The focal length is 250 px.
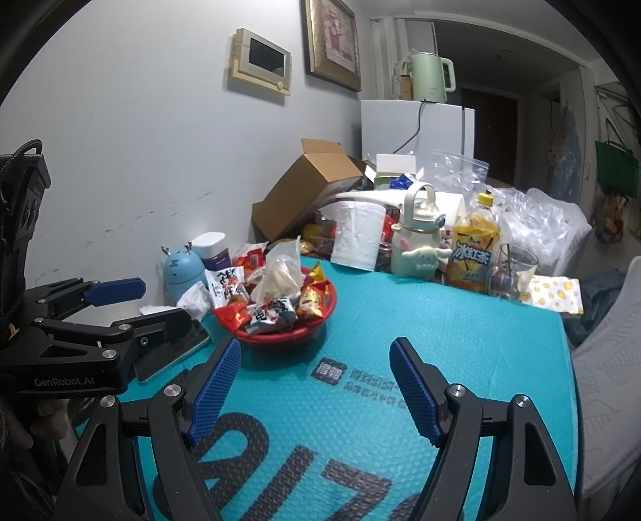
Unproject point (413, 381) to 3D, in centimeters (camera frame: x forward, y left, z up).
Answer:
(8.7, -3.9, -4.3)

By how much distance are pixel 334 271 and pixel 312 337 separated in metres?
0.166

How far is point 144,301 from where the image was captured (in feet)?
1.274

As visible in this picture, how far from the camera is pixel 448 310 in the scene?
14.26 inches

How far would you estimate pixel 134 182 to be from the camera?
32.0cm

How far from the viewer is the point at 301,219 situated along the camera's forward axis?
60.1 centimetres

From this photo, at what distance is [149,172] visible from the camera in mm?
342

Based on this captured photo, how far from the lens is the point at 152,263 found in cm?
39.2

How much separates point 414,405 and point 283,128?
2.454ft

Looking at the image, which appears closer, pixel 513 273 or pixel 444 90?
pixel 513 273

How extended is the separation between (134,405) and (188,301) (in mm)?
348

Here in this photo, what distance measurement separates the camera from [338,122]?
0.923m

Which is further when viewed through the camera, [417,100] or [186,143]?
[417,100]

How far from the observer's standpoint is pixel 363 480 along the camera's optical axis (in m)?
0.177

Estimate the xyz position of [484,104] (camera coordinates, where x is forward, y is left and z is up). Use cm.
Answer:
(223.2, -239.2, 238.9)

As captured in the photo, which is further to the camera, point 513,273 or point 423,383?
point 513,273

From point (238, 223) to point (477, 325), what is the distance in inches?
21.97
